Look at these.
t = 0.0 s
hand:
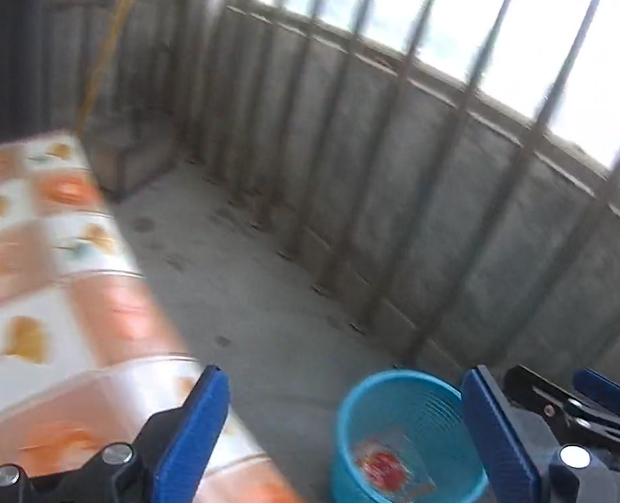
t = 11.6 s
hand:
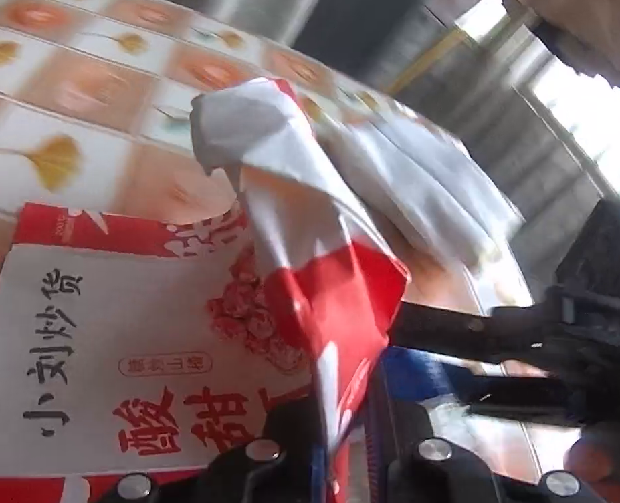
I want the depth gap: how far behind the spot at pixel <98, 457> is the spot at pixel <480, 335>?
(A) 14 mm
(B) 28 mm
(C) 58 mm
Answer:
B
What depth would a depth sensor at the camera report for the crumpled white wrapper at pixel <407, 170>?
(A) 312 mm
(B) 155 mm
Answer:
A
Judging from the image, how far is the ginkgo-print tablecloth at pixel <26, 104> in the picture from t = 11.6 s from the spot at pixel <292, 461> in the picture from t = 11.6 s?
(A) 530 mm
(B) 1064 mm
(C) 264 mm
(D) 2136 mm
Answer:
C
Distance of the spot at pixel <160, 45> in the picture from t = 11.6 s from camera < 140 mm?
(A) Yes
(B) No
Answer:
B
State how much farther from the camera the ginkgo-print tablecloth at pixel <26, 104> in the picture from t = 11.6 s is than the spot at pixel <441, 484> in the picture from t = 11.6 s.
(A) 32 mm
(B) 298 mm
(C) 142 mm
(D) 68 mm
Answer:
C
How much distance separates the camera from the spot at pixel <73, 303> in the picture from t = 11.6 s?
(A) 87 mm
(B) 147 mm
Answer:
B
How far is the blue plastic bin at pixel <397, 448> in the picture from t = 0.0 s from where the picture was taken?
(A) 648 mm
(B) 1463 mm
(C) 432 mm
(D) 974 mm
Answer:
A
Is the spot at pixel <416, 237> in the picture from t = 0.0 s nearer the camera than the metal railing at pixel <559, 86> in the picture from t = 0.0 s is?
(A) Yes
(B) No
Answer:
B
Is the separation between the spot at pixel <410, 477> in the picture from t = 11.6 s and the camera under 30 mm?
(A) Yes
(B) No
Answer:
B
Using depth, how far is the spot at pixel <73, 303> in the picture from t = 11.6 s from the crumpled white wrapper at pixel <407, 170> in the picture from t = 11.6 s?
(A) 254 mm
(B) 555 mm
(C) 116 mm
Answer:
A
